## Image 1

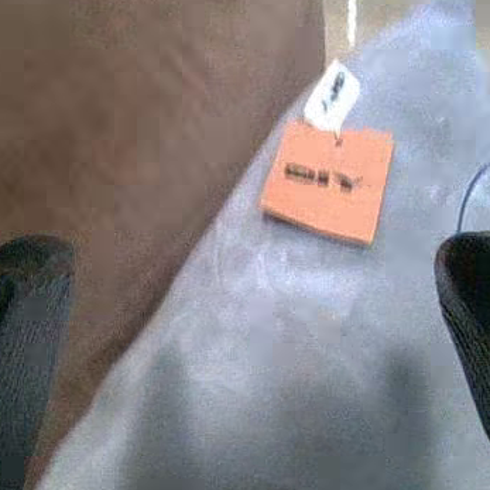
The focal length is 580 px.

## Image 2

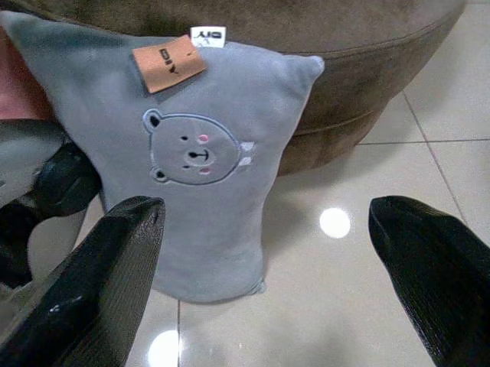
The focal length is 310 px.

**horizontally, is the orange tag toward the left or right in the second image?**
left

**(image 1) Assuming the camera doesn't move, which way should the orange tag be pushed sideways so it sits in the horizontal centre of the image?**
left

